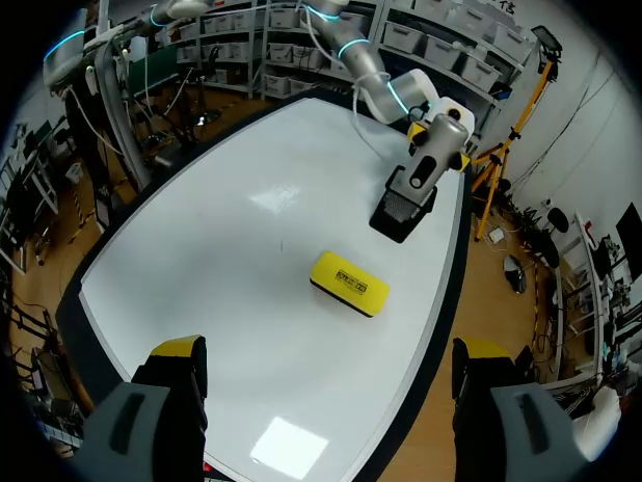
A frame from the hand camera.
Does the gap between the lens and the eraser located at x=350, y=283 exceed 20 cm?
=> Yes
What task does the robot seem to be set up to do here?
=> Wiping a whiteboard
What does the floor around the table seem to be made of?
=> Wood or wood-look flooring
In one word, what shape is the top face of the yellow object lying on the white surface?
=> Rectangular
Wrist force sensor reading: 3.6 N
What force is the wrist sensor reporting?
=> The wrist sensor is reporting a force of 3.6 N.
